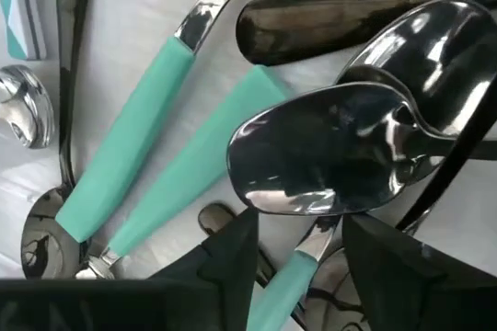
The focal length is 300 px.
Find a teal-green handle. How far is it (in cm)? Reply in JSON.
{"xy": [95, 199], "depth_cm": 12.3}
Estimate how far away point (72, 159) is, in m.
0.14
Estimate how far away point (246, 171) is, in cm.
8.6
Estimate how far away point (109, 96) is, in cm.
11.5
